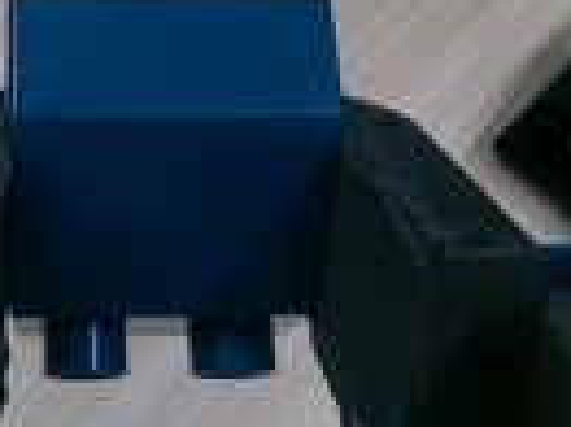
Q1. Let me know the depth of the dark blue block at pixel 172,145. Use centimeters.
A1. 9.4

Q2. Is the separation between the point at 180,137 and the camera under 20 cm? Return a boolean.
A2. true

Q3. What's farther from the viewpoint: the point at 241,355 or the point at 451,307?
A3. point at 241,355

